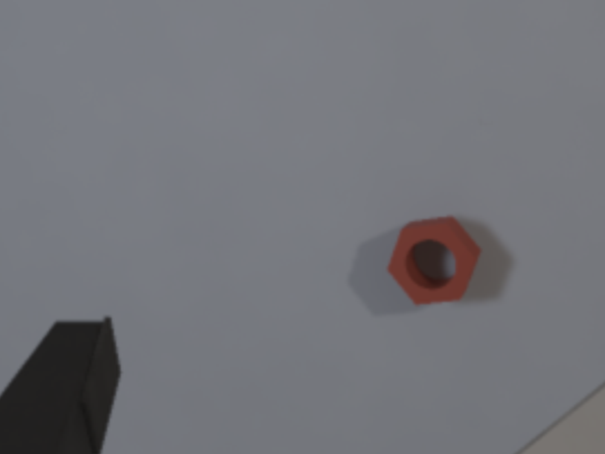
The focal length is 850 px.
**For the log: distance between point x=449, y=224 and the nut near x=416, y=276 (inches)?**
0.9 in.

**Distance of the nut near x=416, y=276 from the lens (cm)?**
28.6 cm.

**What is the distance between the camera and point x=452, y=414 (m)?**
0.299 m.

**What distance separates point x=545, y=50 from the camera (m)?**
0.265 m.

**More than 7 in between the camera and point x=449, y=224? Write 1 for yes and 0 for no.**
1

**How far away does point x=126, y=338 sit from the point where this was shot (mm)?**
339 mm.

